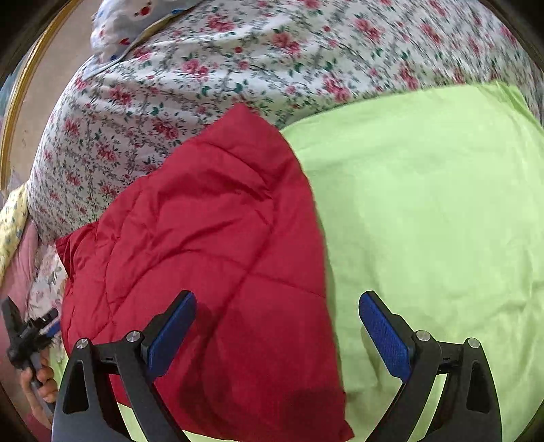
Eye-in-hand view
So how far away from us is the spot at (179, 138) in this picture, in mm?
Answer:
314 millimetres.
the depth at the spot at (336, 223), in mm?
Answer:
195 millimetres.
How far into the scene is the spot at (434, 208), counting from the camera, in mm?
Answer:
152 millimetres.
Which of these two is further from the camera: the spot at (389, 197), the spot at (156, 346)?
Answer:
The spot at (389, 197).
How far away does the spot at (236, 101) sit from the point where this was shot, in mm?
Answer:
274 millimetres.
From the camera, how far is the spot at (416, 357), in mm?
Answer:
55 millimetres.
Straight-line distance, the spot at (336, 223) to the spot at (389, 197), in mm?
Answer:
60 millimetres.
